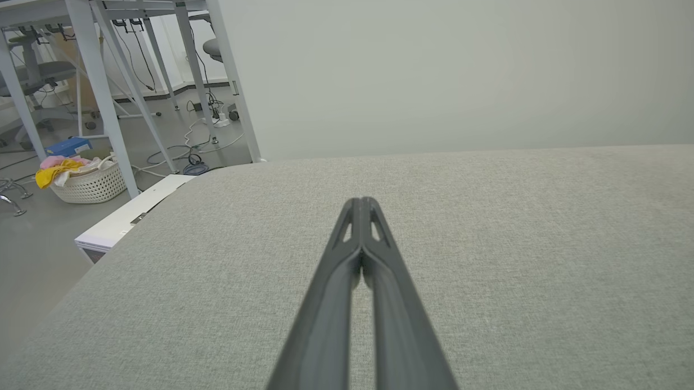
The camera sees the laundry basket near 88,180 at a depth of 108.1 cm.
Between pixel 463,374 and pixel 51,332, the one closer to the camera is pixel 463,374.
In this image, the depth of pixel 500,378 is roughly 18.2 cm.
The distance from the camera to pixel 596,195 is 31.7 cm.
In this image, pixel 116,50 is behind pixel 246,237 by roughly 73.5 cm.
